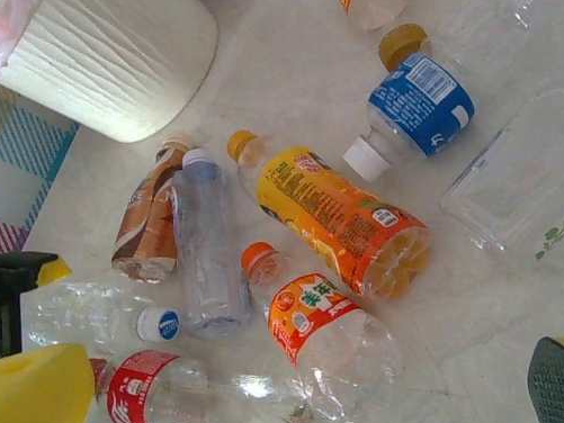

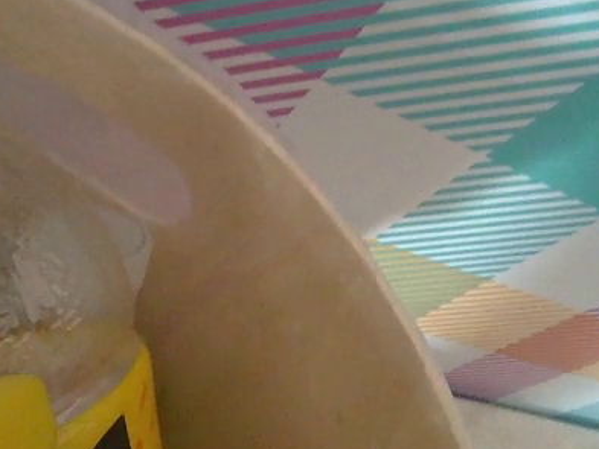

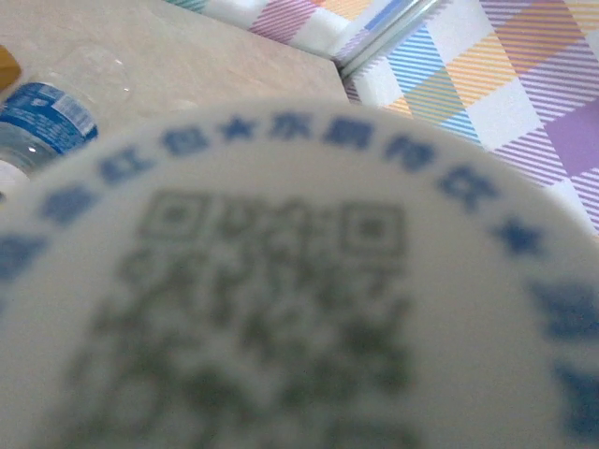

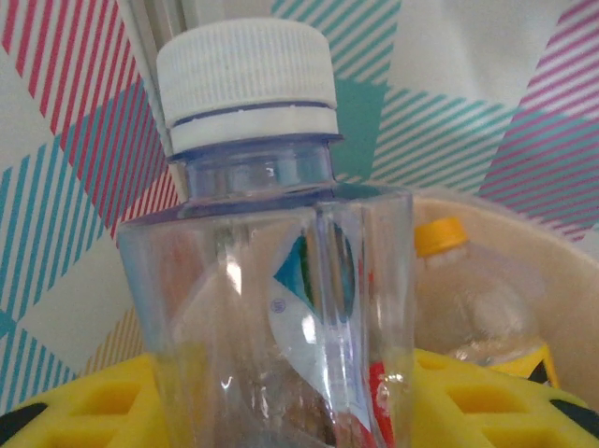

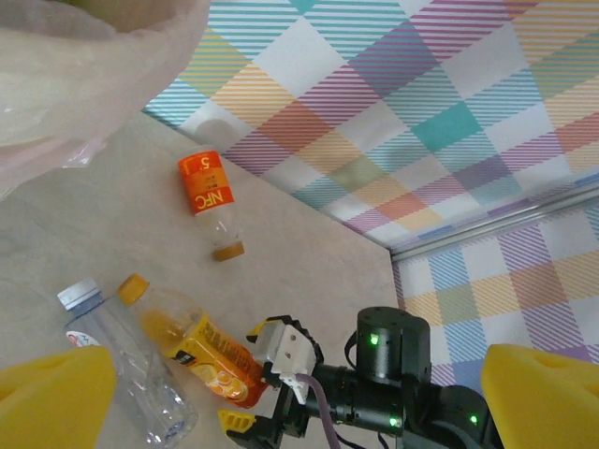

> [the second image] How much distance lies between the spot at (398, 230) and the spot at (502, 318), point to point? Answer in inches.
approx. 5 inches
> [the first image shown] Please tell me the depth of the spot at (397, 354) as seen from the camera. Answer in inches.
approx. 11 inches
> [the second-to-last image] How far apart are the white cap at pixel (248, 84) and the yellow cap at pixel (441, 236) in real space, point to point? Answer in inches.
approx. 7 inches
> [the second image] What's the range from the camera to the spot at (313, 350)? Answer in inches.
approx. 6 inches
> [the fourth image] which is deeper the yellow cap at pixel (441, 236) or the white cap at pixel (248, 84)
the yellow cap
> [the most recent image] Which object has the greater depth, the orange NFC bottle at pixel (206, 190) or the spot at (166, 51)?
the orange NFC bottle at pixel (206, 190)
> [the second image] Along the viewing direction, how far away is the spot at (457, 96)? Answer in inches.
approx. 9 inches
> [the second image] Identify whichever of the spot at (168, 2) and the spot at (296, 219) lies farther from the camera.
the spot at (168, 2)
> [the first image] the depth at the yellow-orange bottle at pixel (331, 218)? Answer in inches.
approx. 11 inches
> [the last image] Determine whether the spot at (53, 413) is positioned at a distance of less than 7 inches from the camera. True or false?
true
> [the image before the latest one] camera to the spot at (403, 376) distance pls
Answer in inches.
approx. 3 inches
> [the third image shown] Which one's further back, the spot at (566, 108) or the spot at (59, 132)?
the spot at (566, 108)
